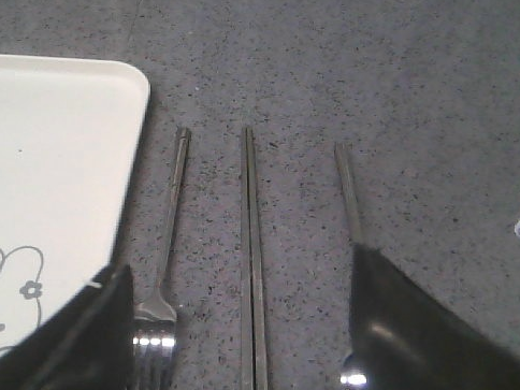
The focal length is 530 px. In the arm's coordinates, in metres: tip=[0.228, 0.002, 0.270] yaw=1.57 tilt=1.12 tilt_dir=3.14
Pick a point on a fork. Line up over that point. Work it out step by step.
Fork: at (154, 315)
Where the gripper would land: below the image
Error right in the image: about -0.051 m
Error up in the image: about 0.077 m
Image right, in the arm's axes = (cos(yaw), sin(yaw)) = (cos(1.57), sin(1.57)) = (0.001, 1.000)
Image up, in the arm's axes = (-sin(yaw), cos(yaw)) = (-1.000, 0.001)
Move = error right * image right + error up * image up = -0.051 * (0.001, 1.000) + 0.077 * (-1.000, 0.001) = (-0.077, -0.051) m
Target = tip + move = (0.228, 0.002) + (-0.077, -0.051) = (0.151, -0.049) m
Distance to move = sqrt((-0.077)^2 + (-0.051)^2) = 0.092 m
Already lined up (within 0.02 m)? 0.092 >= 0.02, so no
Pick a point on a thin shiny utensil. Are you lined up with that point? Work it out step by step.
Thin shiny utensil: at (254, 336)
Where the gripper would land: below the image
Error right in the image: about 0.002 m
Error up in the image: about 0.065 m
Image right, in the arm's axes = (cos(yaw), sin(yaw)) = (cos(1.57), sin(1.57)) = (0.001, 1.000)
Image up, in the arm's axes = (-sin(yaw), cos(yaw)) = (-1.000, 0.001)
Move = error right * image right + error up * image up = 0.002 * (0.001, 1.000) + 0.065 * (-1.000, 0.001) = (-0.065, 0.002) m
Target = tip + move = (0.228, 0.002) + (-0.065, 0.002) = (0.163, 0.004) m
Distance to move = sqrt((-0.065)^2 + 0.002^2) = 0.065 m
Lined up (within 0.02 m)? 0.065 >= 0.02, so no
